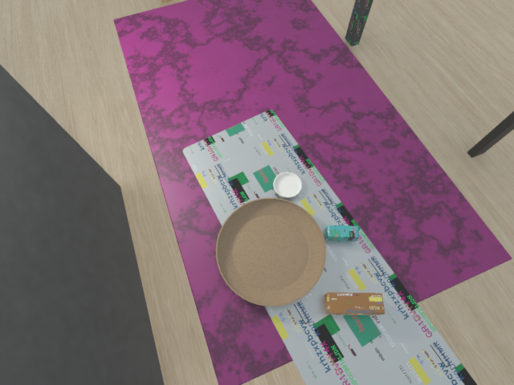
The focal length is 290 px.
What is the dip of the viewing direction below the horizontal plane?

Approx. 65°

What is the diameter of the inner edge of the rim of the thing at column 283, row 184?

Approx. 6 cm

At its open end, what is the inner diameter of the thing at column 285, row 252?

Approx. 19 cm

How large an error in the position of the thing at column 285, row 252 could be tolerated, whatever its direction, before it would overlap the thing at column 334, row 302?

Approx. 2 cm

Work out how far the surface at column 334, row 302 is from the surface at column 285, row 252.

Approx. 12 cm

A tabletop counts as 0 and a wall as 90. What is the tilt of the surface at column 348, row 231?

Approx. 0°

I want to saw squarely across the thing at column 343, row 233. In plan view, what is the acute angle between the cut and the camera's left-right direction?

Approx. 86°

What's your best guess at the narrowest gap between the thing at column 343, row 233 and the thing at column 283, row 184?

Approx. 9 cm

